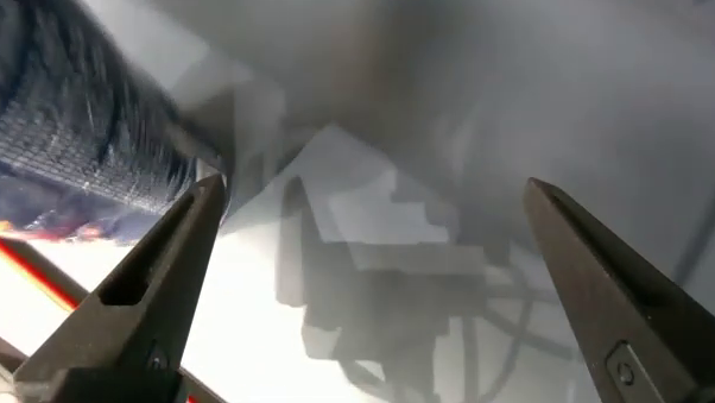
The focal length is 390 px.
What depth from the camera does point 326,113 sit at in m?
0.229

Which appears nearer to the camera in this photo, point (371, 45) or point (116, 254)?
point (116, 254)

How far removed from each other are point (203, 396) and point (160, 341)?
0.135 meters

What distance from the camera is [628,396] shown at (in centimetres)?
7.8

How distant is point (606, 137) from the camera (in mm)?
237

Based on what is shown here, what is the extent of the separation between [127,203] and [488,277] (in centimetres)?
17.6

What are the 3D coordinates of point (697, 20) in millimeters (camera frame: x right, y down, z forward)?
(193, -103, 223)

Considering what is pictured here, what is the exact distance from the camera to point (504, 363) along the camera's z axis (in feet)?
0.661

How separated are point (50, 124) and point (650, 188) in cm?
28.5

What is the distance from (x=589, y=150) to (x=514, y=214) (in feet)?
0.211

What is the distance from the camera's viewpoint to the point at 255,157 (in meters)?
0.220

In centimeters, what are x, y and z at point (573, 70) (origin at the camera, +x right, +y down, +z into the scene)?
(13.6, -8.3, 24.6)

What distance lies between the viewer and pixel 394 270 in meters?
0.210

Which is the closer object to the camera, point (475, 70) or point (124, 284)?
point (124, 284)

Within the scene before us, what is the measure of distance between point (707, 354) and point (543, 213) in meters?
0.052

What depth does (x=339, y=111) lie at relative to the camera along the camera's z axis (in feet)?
0.756

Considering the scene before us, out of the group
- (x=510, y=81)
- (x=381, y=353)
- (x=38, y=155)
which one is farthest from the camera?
(x=510, y=81)

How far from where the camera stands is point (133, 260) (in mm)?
84

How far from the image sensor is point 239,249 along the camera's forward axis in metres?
0.207

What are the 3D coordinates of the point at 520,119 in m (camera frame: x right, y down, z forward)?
(0.099, -0.050, 0.236)

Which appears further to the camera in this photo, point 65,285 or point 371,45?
point 371,45

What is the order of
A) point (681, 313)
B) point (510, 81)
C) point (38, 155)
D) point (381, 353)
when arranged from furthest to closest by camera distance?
point (510, 81) > point (381, 353) > point (38, 155) > point (681, 313)

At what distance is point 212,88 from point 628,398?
23.4cm
